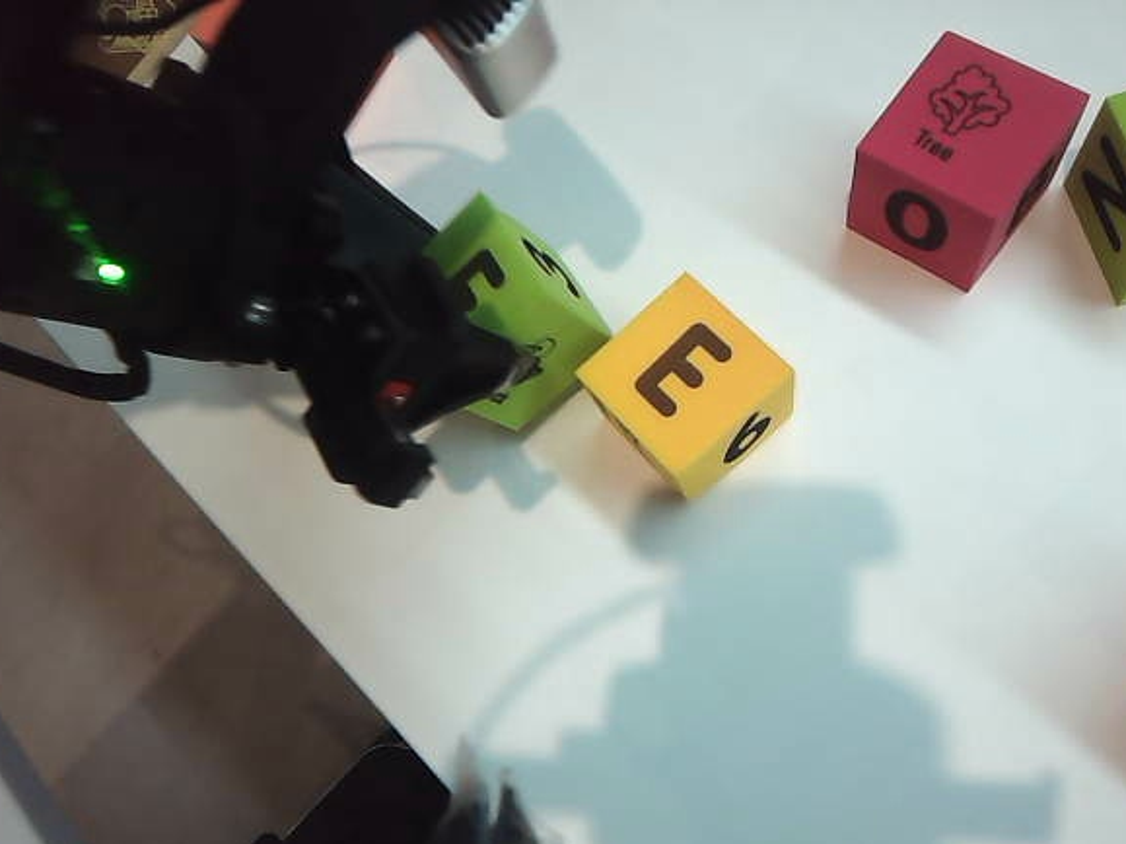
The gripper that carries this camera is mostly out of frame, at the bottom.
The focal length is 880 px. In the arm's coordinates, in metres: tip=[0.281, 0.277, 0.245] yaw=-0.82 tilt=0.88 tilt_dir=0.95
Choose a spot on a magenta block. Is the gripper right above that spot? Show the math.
Magenta block: at (961, 154)
Going straight down, the gripper lands at: (694, 766)
Offset right in the image ~ 0.091 m
Offset up in the image ~ 0.184 m
Image right, in the arm's axes = (cos(yaw), sin(yaw)) = (cos(-0.82), sin(-0.82)) = (0.682, -0.731)
Image up, in the arm's axes = (-sin(yaw), cos(yaw)) = (0.731, 0.682)
Move = offset right * image right + offset up * image up = 0.091 * (0.682, -0.731) + 0.184 * (0.731, 0.682) = (0.197, 0.059) m
New position = tip + move = (0.281, 0.277) + (0.197, 0.059) = (0.478, 0.336) m
Length of the move = sqrt(0.197**2 + 0.059**2) = 0.206 m
Lined up (within 0.02 m)? 0.206 >= 0.02, so no
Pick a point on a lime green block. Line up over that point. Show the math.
Lime green block: at (529, 300)
Going straight down, the gripper lands at: (694, 766)
Offset right in the image ~ -0.043 m
Offset up in the image ~ 0.140 m
Image right, in the arm's axes = (cos(yaw), sin(yaw)) = (cos(-0.82), sin(-0.82)) = (0.682, -0.731)
Image up, in the arm's axes = (-sin(yaw), cos(yaw)) = (0.731, 0.682)
Move = offset right * image right + offset up * image up = -0.043 * (0.682, -0.731) + 0.140 * (0.731, 0.682) = (0.073, 0.127) m
New position = tip + move = (0.281, 0.277) + (0.073, 0.127) = (0.354, 0.404) m
Length of the move = sqrt(0.073**2 + 0.127**2) = 0.146 m
Lined up to begin with (within 0.02 m)? 0.146 >= 0.02, so no
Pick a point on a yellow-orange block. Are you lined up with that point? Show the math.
Yellow-orange block: at (685, 380)
Going straight down, the gripper lands at: (694, 766)
Offset right in the image ~ 0.004 m
Offset up in the image ~ 0.116 m
Image right, in the arm's axes = (cos(yaw), sin(yaw)) = (cos(-0.82), sin(-0.82)) = (0.682, -0.731)
Image up, in the arm's axes = (-sin(yaw), cos(yaw)) = (0.731, 0.682)
Move = offset right * image right + offset up * image up = 0.004 * (0.682, -0.731) + 0.116 * (0.731, 0.682) = (0.088, 0.076) m
New position = tip + move = (0.281, 0.277) + (0.088, 0.076) = (0.369, 0.353) m
Length of the move = sqrt(0.088**2 + 0.076**2) = 0.116 m
Lined up (within 0.02 m)? 0.116 >= 0.02, so no
